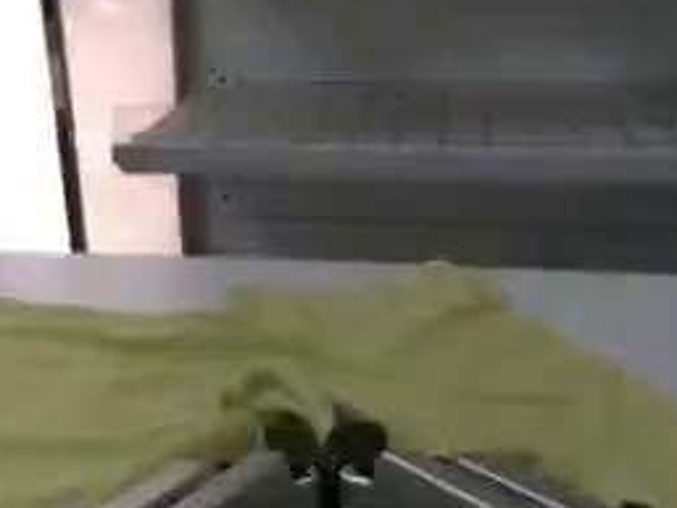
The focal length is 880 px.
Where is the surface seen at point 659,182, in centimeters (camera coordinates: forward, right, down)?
(103.1, 37.2, -8.3)

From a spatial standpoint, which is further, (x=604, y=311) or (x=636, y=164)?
(x=636, y=164)

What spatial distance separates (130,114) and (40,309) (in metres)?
0.791

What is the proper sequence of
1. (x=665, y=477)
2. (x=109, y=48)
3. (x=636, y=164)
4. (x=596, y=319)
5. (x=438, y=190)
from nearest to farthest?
(x=665, y=477), (x=596, y=319), (x=636, y=164), (x=438, y=190), (x=109, y=48)

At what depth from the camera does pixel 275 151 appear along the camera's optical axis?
107.8 cm

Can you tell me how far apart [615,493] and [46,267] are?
0.376 m

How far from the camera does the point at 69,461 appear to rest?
345 millimetres

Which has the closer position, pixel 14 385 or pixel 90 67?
pixel 14 385

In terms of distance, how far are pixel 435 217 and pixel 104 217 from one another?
75.0cm

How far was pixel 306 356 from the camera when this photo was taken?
429 millimetres

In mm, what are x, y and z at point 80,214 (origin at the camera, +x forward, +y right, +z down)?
(1052, -316, -48)

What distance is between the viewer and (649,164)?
102.3cm

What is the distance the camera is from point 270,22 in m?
1.396

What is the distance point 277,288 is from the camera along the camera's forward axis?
0.506 metres

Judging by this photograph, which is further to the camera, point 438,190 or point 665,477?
point 438,190

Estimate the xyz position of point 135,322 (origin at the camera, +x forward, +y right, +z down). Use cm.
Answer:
(46.2, -10.9, 3.6)

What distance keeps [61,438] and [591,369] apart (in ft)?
0.780

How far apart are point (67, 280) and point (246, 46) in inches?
37.53

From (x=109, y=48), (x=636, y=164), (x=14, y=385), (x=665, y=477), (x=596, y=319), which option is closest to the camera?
(x=665, y=477)

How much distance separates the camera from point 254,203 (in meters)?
1.470

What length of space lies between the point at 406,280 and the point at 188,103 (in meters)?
0.863

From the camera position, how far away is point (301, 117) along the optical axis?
121.6 centimetres

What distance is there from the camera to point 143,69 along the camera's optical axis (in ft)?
5.490
